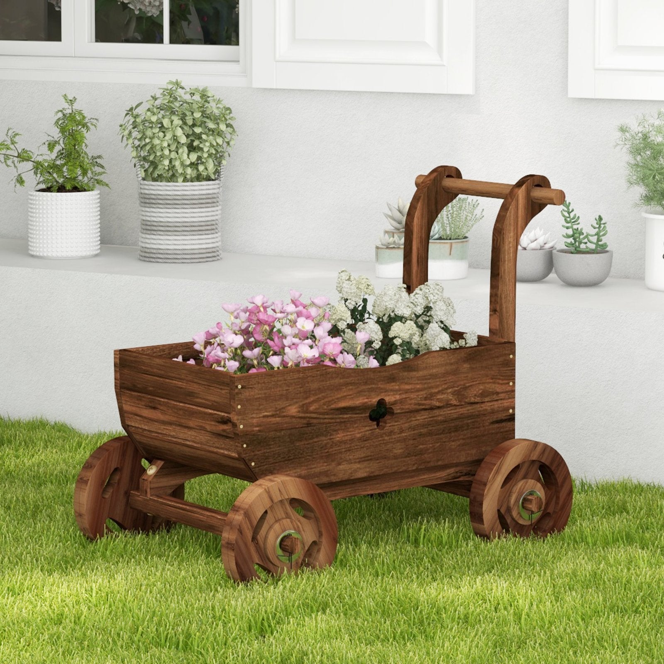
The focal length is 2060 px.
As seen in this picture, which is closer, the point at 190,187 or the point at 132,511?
the point at 132,511

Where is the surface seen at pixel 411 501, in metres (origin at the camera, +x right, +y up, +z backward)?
(0.20, -0.43, -5.20)

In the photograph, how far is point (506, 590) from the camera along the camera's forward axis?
407 centimetres

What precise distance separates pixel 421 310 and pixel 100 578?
0.97 meters

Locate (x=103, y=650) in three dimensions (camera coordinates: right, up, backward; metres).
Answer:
(-0.41, -0.57, -3.67)

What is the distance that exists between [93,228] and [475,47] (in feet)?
4.96

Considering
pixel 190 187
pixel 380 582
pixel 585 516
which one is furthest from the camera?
pixel 190 187

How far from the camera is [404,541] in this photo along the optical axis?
183 inches

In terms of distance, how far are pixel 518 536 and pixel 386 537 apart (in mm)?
298

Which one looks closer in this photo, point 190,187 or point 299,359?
point 299,359

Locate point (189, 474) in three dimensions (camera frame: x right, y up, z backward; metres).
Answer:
(-0.32, -0.32, -4.60)

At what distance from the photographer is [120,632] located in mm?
3773

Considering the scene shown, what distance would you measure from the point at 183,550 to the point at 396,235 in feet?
6.45

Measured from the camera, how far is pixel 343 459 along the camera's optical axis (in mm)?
4305

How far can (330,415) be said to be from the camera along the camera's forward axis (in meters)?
4.25

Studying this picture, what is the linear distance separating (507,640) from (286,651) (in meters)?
0.41

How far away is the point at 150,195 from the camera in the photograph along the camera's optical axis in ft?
22.2

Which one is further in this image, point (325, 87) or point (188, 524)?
point (325, 87)

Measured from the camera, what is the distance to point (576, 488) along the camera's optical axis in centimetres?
546

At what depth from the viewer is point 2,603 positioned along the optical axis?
4.03 m

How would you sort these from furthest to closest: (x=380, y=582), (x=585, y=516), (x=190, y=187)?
(x=190, y=187) → (x=585, y=516) → (x=380, y=582)

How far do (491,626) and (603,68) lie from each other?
8.55 ft

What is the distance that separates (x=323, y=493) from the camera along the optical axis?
421cm
